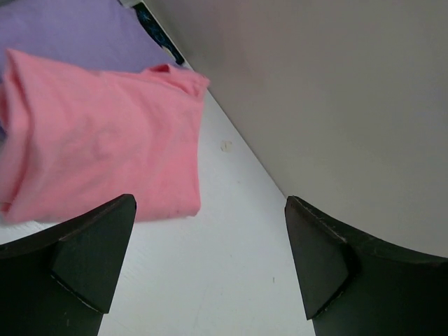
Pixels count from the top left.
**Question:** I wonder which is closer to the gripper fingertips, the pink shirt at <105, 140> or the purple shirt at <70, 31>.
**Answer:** The pink shirt.

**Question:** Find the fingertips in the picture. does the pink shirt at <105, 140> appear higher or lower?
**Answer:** Higher.

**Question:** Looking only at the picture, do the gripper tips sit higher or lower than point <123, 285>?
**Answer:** Higher.

